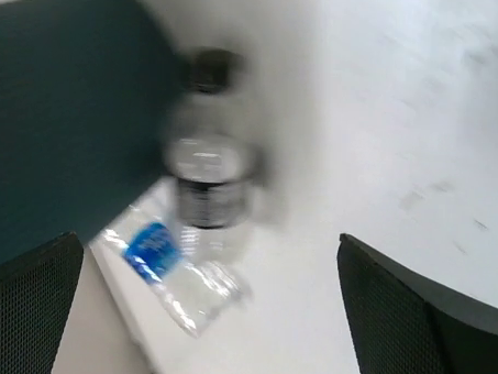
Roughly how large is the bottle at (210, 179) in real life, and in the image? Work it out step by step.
Physical size: about 14.8 cm
Endpoints: (210, 48), (210, 259)
Size in the image = 259 - 48 = 211 px
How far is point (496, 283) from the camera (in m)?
0.22
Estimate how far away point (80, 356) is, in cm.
91.8
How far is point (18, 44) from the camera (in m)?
0.24
